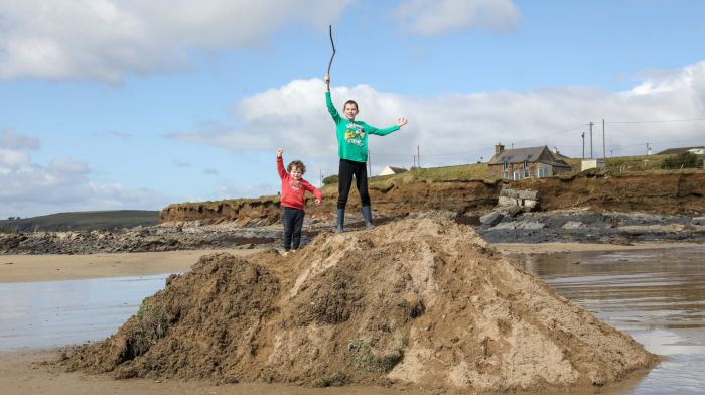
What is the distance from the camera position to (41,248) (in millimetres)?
33562

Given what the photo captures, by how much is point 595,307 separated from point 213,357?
595 centimetres

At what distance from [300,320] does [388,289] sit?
837mm

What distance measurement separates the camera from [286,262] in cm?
780

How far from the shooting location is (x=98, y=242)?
1436 inches

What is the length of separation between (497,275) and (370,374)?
161 cm

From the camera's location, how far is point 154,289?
14172mm

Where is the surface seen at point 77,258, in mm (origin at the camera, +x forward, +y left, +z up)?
(24500, 9734, -2153)

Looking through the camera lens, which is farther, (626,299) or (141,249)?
(141,249)

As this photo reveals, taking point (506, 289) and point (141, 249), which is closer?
point (506, 289)

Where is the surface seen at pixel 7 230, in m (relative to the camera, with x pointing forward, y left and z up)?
(56.88, 28.30, -2.69)

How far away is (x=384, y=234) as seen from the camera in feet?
24.1

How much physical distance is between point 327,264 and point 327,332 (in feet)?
2.88

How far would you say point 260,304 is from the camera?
6.73 meters

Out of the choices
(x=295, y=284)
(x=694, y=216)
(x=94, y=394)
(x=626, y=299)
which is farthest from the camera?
(x=694, y=216)

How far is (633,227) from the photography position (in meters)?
34.5

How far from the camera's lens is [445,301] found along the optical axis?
6160 millimetres

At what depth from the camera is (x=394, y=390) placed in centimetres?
553

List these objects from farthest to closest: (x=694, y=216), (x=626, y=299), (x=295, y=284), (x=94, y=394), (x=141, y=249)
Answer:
(x=694, y=216)
(x=141, y=249)
(x=626, y=299)
(x=295, y=284)
(x=94, y=394)

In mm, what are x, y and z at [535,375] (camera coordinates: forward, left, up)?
(5531, -1458, -1418)

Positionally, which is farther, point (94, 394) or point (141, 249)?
point (141, 249)

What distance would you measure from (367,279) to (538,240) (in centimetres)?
2316

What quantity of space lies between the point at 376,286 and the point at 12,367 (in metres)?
3.66
